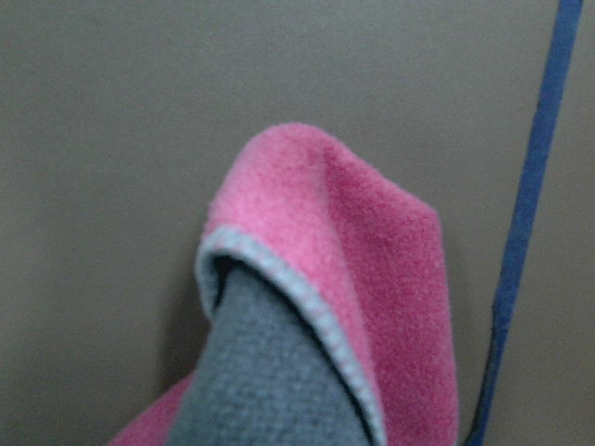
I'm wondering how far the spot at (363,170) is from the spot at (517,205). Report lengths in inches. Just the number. 2.8
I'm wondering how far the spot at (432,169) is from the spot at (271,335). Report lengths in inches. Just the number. 3.7
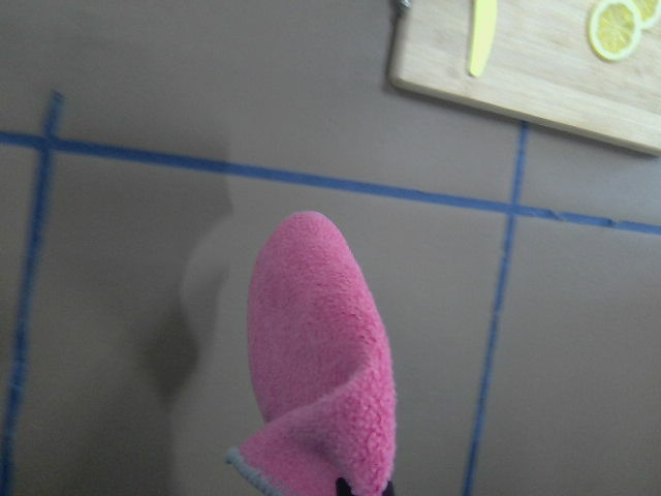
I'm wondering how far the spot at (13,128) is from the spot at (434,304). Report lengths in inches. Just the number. 14.3
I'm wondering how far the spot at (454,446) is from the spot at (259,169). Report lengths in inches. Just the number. 12.6
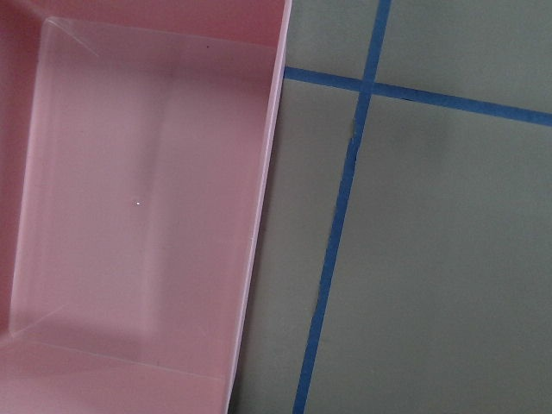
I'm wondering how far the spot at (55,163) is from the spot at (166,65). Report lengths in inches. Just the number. 5.4
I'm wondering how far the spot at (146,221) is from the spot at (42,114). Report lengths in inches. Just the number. 5.4
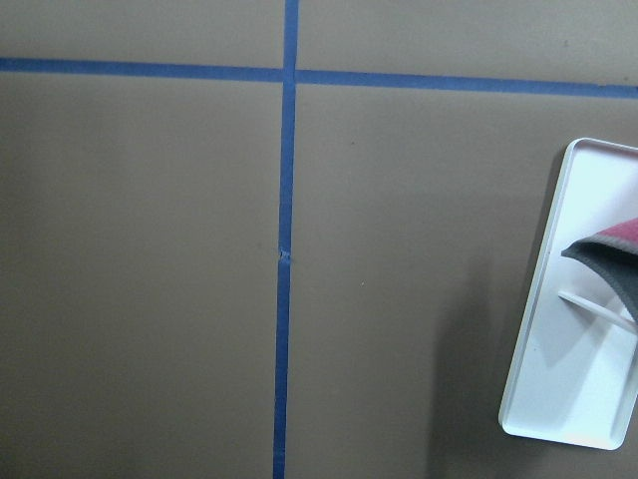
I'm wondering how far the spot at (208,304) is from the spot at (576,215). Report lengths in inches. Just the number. 11.8
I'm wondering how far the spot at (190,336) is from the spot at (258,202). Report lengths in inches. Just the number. 4.8
